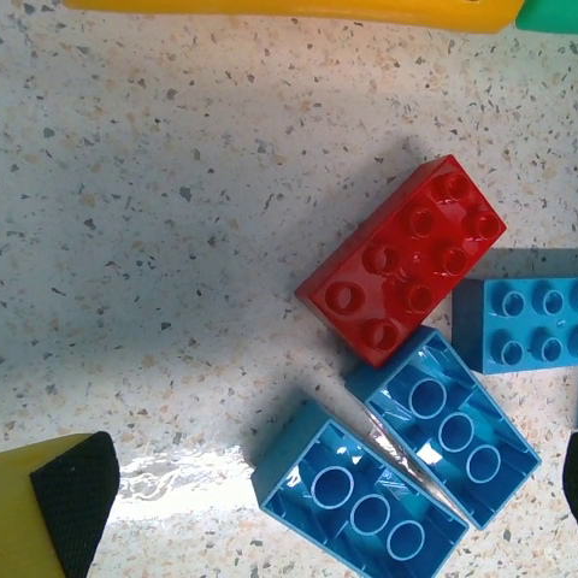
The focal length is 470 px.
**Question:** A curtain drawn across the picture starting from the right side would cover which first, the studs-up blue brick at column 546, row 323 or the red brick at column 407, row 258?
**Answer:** the studs-up blue brick

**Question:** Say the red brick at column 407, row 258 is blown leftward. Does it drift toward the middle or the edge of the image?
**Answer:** the middle

